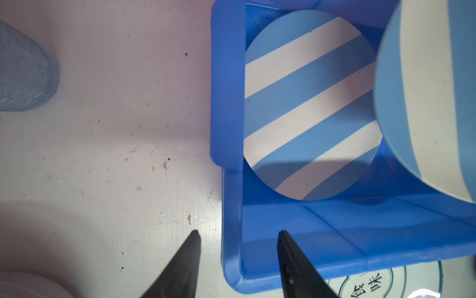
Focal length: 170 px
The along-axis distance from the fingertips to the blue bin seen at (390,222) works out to 5.6 centimetres.
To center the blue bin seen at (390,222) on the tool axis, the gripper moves 15.7 centimetres to the right and 5.4 centimetres down.
